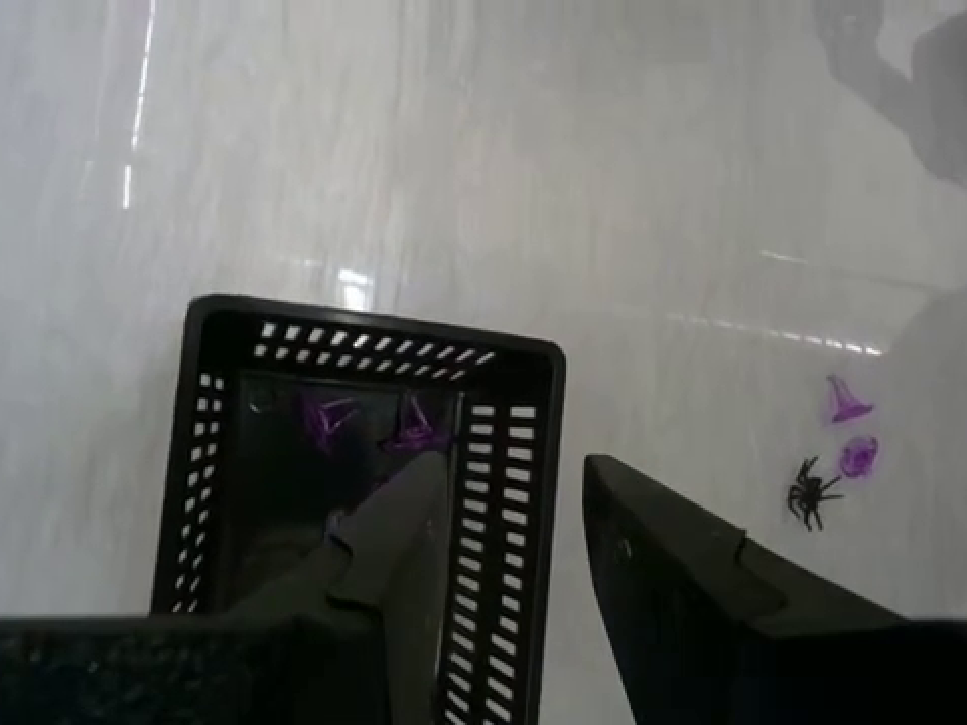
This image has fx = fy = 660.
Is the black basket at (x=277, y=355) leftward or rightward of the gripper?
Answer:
left
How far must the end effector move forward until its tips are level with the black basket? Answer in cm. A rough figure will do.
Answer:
about 10 cm
